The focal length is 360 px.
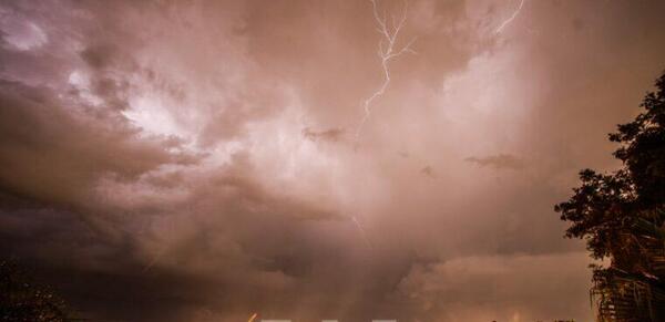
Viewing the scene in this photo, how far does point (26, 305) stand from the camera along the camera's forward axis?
19062mm

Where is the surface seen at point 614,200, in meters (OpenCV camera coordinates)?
(9.35, 1.32, 11.93)

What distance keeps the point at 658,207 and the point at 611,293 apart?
82.4 inches

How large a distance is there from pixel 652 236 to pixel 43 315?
26.4m

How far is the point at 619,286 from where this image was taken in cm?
681

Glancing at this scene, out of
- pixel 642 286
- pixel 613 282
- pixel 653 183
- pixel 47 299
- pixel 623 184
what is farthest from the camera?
pixel 47 299

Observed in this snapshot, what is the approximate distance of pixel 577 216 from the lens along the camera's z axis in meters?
12.9

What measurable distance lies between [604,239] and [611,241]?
258 centimetres

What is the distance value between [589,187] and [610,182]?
62cm

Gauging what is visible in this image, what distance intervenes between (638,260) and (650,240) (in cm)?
49

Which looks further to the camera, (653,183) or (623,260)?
(653,183)

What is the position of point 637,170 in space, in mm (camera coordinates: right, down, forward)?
(9244, 302, 10898)

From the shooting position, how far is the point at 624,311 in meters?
7.59

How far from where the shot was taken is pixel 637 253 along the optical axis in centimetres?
707

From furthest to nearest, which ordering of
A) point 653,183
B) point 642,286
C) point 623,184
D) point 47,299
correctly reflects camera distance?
point 47,299 → point 623,184 → point 653,183 → point 642,286

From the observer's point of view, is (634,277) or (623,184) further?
(623,184)

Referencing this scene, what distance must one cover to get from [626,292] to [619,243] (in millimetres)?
1684

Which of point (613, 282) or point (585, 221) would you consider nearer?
point (613, 282)

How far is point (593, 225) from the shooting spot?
12.3 m

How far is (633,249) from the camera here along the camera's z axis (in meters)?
7.36

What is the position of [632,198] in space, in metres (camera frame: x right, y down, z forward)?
(9.67, 1.22, 11.62)

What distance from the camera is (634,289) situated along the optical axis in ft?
18.6

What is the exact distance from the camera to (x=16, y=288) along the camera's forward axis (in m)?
19.8
